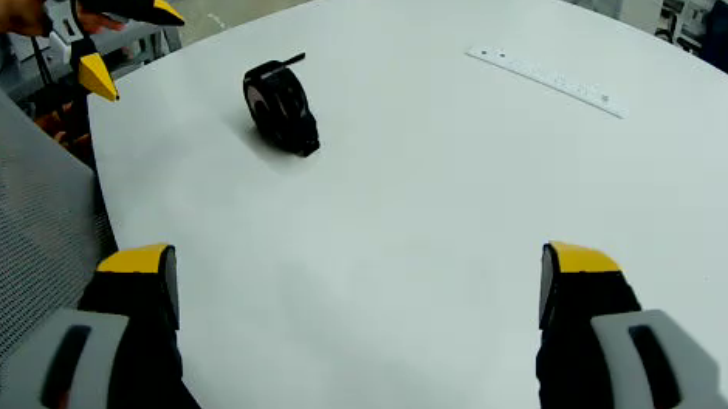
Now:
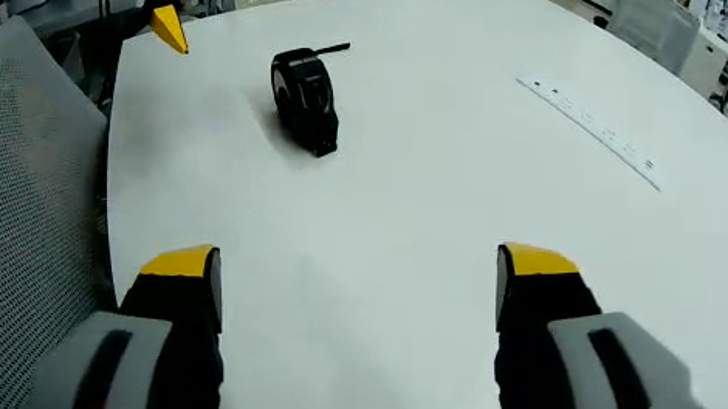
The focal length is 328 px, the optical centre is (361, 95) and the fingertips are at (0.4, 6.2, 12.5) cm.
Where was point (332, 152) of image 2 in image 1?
[316, 150]
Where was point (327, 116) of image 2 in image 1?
[305, 119]
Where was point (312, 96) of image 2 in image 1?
[289, 102]
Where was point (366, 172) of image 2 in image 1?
[351, 161]
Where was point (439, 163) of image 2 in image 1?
[414, 140]
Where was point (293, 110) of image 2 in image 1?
[273, 120]
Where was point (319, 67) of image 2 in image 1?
[289, 75]
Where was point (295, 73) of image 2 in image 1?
[269, 84]
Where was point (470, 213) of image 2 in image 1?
[455, 179]
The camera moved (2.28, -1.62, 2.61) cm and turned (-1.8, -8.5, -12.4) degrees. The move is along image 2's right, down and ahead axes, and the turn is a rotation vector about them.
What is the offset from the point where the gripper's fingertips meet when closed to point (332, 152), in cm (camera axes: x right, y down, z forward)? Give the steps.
In image 1: (316, 150)
Lens distortion: small
With the camera's turn undone = (316, 150) rotated by (1.8, 8.5, 12.4) degrees = (355, 133)
Parallax in x = 355 − 332 = 23 px
Pixels from centre = 355 − 361 = -6 px
Depth = (focal length × move right − pixels from centre × move ahead) ÷ parallax = (328 × 2.28 − (-6) × 2.61) ÷ 23 = (747.84 − (-15.66)) ÷ 23 = 763.5 ÷ 23 = 33.2 cm
Right of the camera = (x − centre x) × depth ÷ focal length = (332 − 361) × 33.2 ÷ 328 = -2.9 cm
Down from the camera = (y − centre y) × depth ÷ focal length = (152 − 95) × 33.2 ÷ 328 = 5.8 cm
From the fingertips = (right, down, depth) − fingertips = (-2.9, 5.8, 33.2) − (0.4, 6.2, 12.5) = (-3.3, -0.4, 20.7) cm
Between the fingers? no
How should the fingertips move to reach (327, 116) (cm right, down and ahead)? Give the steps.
In image 1: (305, 119)
Lens distortion: small
With the camera's turn undone = (305, 119) rotated by (1.8, 8.5, 12.4) degrees = (351, 101)
Parallax in x = 351 − 327 = 24 px
Pixels from centre = 351 − 361 = -10 px
Depth = (focal length × move right − pixels from centre × move ahead) ÷ parallax = (328 × 2.28 − (-10) × 2.61) ÷ 24 = (747.84 − (-26.1)) ÷ 24 = 773.94 ÷ 24 = 32.2 cm
Right of the camera = (x − centre x) × depth ÷ focal length = (327 − 361) × 32.2 ÷ 328 = -3.3 cm
Down from the camera = (y − centre y) × depth ÷ focal length = (116 − 95) × 32.2 ÷ 328 = 2.1 cm
From the fingertips = (right, down, depth) − fingertips = (-3.3, 2.1, 32.2) − (0.4, 6.2, 12.5) = (-3.7, -4.1, 19.7) cm
Between the fingers? no
